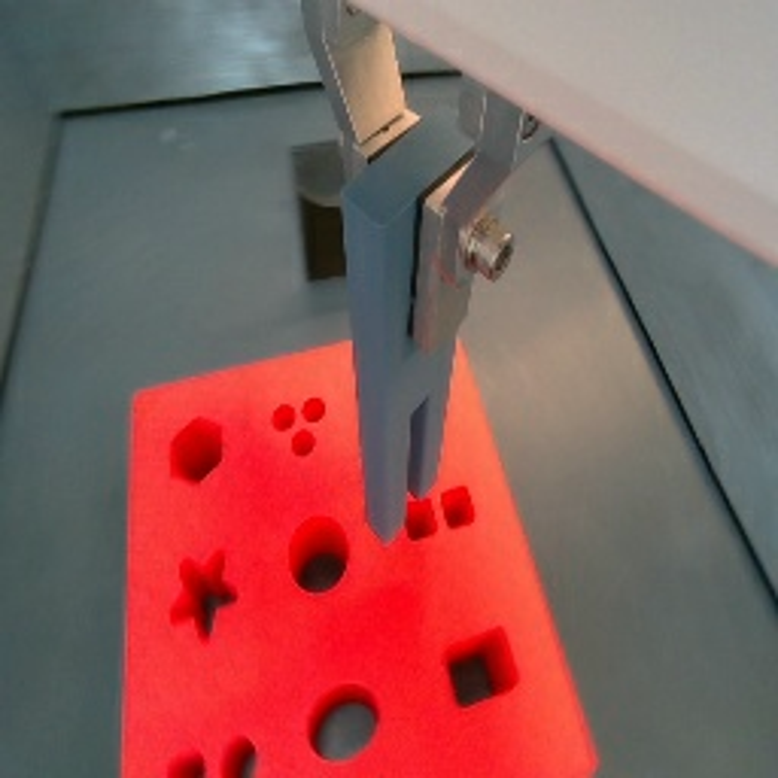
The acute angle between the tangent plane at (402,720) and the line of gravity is 89°.
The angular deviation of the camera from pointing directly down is 34°.
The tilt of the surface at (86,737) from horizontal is 0°.
